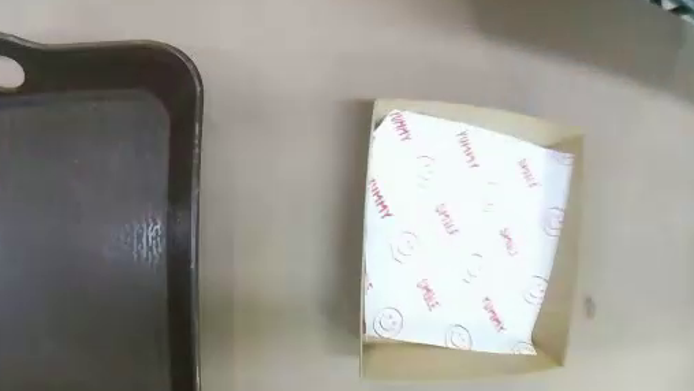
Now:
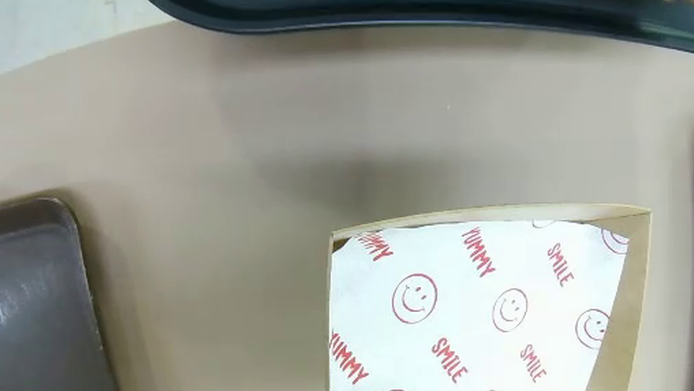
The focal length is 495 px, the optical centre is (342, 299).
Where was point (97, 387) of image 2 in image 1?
[151, 331]
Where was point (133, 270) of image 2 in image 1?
[241, 175]
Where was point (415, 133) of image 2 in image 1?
[574, 102]
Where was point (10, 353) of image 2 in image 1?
[21, 267]
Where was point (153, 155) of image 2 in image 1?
[302, 40]
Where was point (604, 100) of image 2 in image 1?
out of view
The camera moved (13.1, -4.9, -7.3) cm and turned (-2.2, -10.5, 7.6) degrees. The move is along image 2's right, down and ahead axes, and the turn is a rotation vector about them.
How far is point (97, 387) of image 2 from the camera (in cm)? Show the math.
Match in image 1: (151, 331)
Lens distortion: too large to triangulate
Depth: about 33.6 cm
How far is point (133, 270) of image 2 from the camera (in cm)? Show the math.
Match in image 1: (241, 175)
Lens distortion: too large to triangulate
Depth: about 32.6 cm
